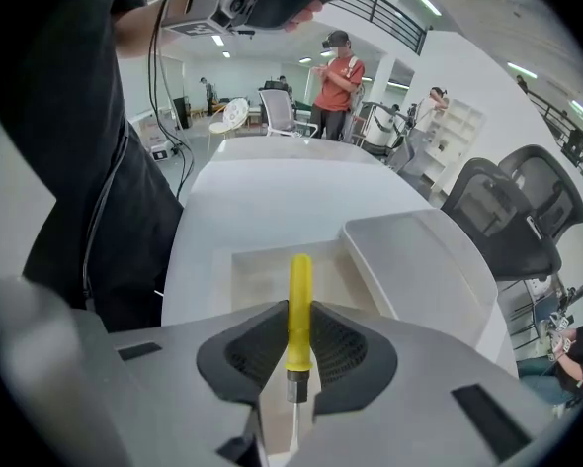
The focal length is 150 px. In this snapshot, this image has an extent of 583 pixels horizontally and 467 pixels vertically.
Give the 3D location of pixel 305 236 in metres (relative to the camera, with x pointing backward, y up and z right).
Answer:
(-0.234, -0.006, 0.023)

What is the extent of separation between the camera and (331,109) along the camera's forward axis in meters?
1.08

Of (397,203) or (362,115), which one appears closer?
(397,203)

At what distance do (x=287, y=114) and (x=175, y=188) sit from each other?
1470 millimetres

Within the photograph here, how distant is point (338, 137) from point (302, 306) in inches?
64.89

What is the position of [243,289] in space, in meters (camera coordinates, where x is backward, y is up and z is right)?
(-0.176, -0.069, -0.060)

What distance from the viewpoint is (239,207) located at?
0.852 ft

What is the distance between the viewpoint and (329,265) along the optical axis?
209 millimetres

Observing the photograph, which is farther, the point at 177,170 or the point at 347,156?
the point at 177,170

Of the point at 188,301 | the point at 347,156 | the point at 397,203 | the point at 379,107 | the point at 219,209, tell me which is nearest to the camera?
the point at 188,301

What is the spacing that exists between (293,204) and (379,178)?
0.34 m

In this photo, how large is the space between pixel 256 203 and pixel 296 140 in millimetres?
432

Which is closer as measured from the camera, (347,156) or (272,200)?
(272,200)

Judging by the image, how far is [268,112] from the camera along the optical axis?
1015 millimetres

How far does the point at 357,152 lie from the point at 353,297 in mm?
614

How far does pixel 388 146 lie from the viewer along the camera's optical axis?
8.460 ft

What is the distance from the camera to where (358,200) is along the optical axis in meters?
0.32

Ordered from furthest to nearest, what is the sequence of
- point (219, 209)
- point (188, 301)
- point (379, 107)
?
1. point (379, 107)
2. point (219, 209)
3. point (188, 301)

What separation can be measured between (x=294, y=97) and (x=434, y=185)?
3671mm

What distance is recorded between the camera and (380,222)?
0.18m

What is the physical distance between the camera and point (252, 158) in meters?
0.39

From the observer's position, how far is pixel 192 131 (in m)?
2.50

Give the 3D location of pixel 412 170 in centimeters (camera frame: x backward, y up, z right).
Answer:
(-234.8, 127.5, 244.9)
